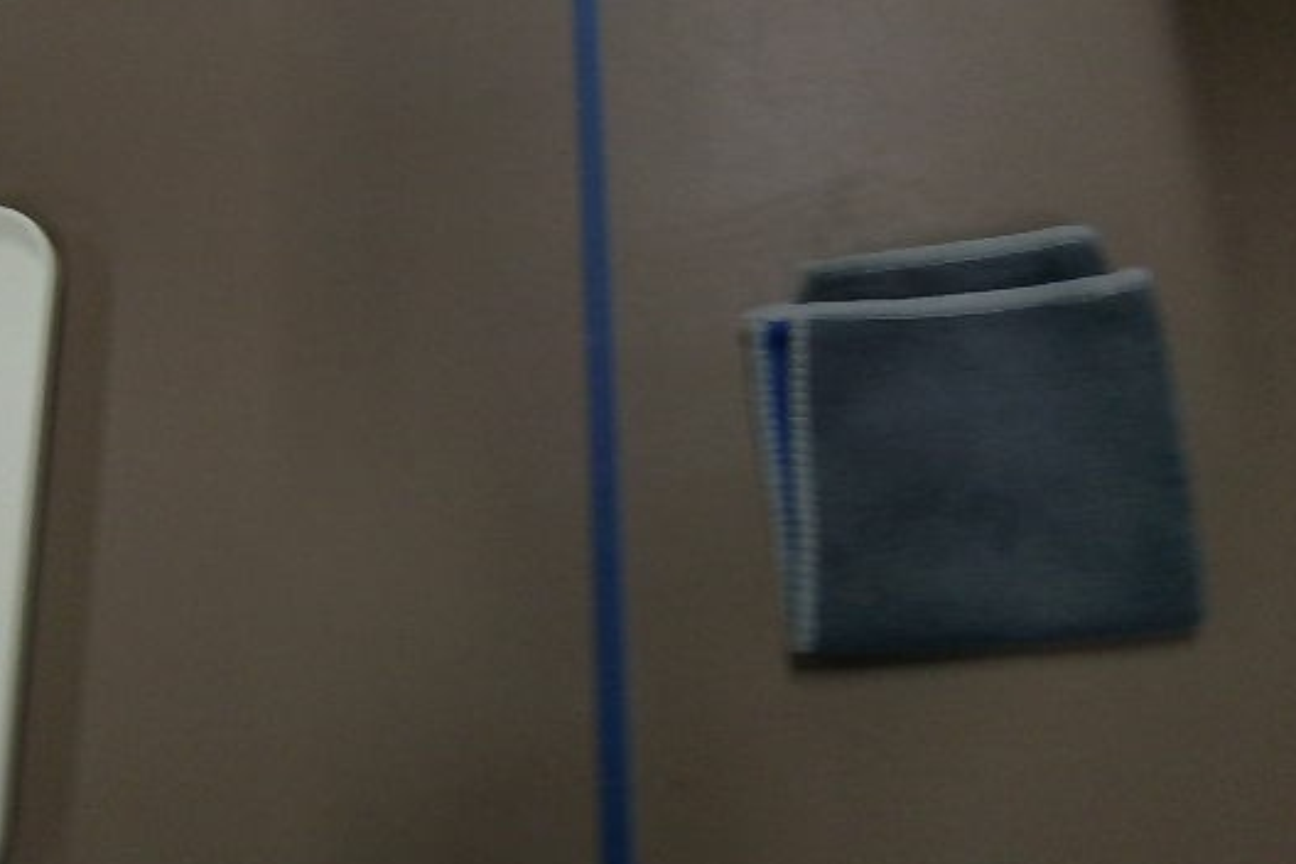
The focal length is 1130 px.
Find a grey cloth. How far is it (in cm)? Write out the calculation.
Position in the image: (978, 487)
Endpoints: (772, 490), (1180, 449)
Apparent size = √((1180 - 772)² + (490 - 449)²) = 410 px
True size ≈ 12.5 cm
Depth = focal length · true size / apparent size = 1130 · 12.5 / 410 = 34.5 cm
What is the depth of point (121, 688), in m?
0.40
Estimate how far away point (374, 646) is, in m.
0.39
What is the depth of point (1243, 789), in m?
0.33
